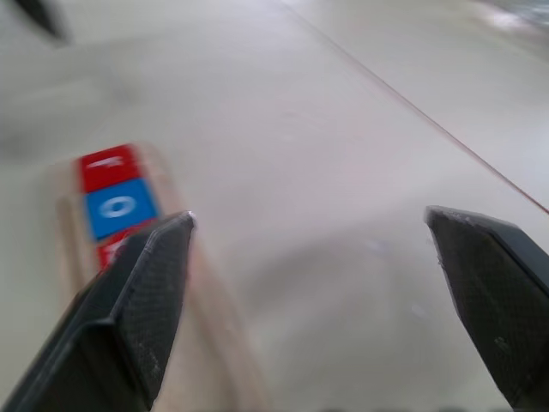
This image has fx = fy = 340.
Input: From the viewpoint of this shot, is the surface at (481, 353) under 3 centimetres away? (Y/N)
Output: N
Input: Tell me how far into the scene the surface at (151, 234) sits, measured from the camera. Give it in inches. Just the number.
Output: 3.0
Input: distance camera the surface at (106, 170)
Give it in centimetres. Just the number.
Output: 18.3
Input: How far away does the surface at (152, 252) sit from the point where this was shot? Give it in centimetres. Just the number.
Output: 7.1
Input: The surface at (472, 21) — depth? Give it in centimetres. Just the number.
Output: 35.5
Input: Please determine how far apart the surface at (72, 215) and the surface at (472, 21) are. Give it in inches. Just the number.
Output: 16.4
